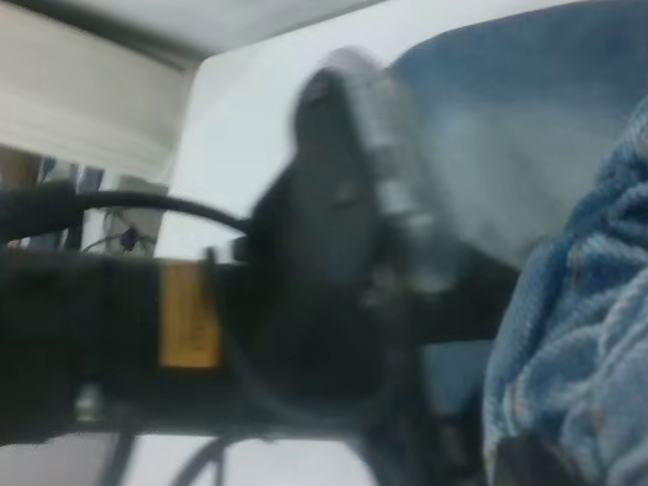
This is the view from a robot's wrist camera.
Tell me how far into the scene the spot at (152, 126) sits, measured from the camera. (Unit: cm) 99.8 cm, roughly.
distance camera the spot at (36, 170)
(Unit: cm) About 221.9 cm from the camera.
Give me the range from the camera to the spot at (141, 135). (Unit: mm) Somewhere near 995 mm.
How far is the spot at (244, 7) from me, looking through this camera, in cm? Roughly 80.7 cm.
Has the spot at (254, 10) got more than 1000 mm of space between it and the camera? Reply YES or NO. NO
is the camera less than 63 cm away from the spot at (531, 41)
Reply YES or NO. YES
